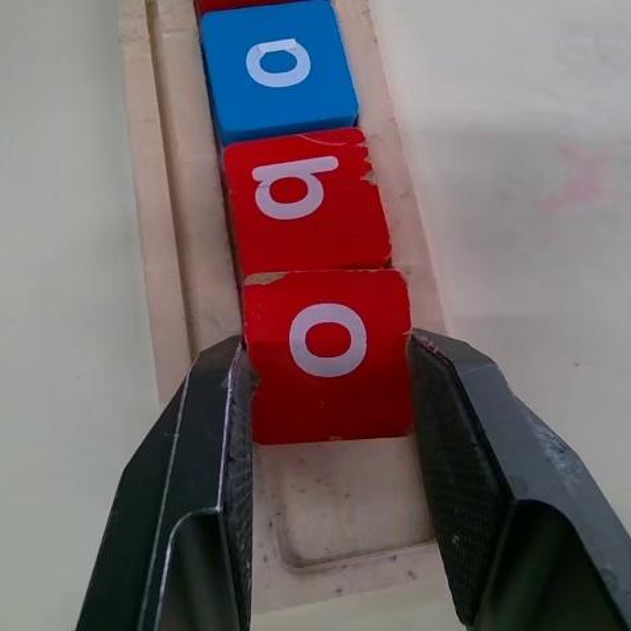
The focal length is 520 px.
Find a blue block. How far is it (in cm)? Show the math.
Pixel: (279, 75)
Endpoints: (209, 80), (345, 58)
Size in the image = √((345 − 209)² + (80 − 58)²) = 138 px
Actual size ≈ 3.0 cm
Depth = focal length × actual size ÷ size in the image = 520 × 3.0 ÷ 138 = 11.3 cm
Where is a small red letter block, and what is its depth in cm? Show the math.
Pixel: (326, 331)
Endpoints: (324, 270), (334, 440)
Size in the image = √((334 − 324)² + (440 − 270)²) = 170 px
Actual size ≈ 3.1 cm
Depth = focal length × actual size ÷ size in the image = 520 × 3.1 ÷ 170 = 9.5 cm
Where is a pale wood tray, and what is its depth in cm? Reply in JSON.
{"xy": [341, 531], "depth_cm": 9.4}
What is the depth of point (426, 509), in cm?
9.5
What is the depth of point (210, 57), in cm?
11.2
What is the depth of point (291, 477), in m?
0.097
